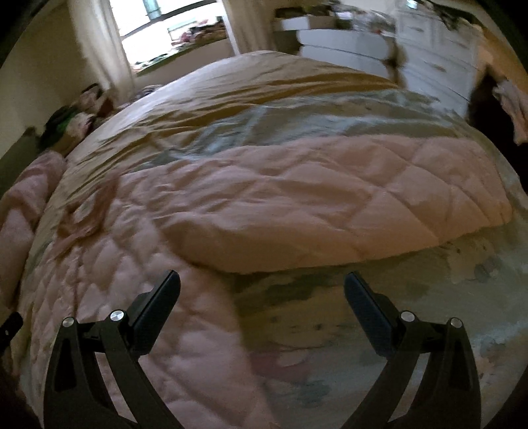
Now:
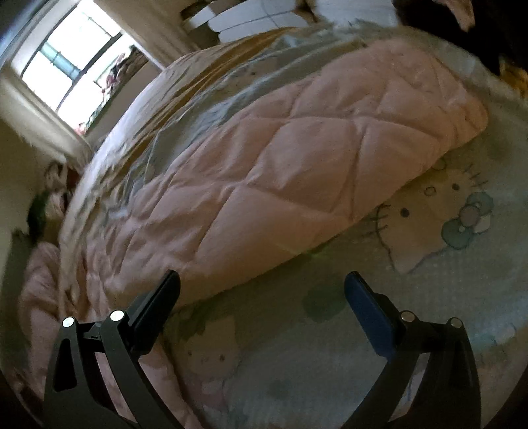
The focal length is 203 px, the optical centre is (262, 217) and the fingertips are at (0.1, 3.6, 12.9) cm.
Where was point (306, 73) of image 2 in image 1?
[417, 135]
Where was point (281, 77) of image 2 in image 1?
[398, 126]
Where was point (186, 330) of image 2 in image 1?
[279, 294]
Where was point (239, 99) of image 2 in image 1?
[360, 124]
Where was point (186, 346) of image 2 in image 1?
[270, 313]
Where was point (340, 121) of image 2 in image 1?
[444, 183]
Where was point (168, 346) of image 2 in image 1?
[244, 310]
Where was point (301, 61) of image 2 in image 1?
[412, 123]
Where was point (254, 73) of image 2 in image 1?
[369, 108]
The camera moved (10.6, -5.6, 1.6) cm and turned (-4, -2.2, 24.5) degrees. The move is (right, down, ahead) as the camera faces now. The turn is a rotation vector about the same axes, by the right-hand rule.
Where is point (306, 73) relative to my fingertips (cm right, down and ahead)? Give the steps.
In image 1: (417, 135)
Lens distortion: too large to triangulate
Depth ≈ 18.5 cm
Right of the camera ≈ 5.0 cm
Down from the camera ≈ -16.4 cm
Offset = (right, down, depth) - fingertips = (5.0, -16.4, 18.5) - (0.1, 3.6, 12.9) = (4.9, -20.0, 5.6) cm
Between the fingers? no
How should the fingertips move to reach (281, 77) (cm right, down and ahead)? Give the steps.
In image 1: (398, 126)
Lens distortion: too large to triangulate
Depth ≈ 20.3 cm
Right of the camera ≈ 2.3 cm
Down from the camera ≈ -17.0 cm
Offset = (right, down, depth) - fingertips = (2.3, -17.0, 20.3) - (0.1, 3.6, 12.9) = (2.2, -20.6, 7.4) cm
Between the fingers? no
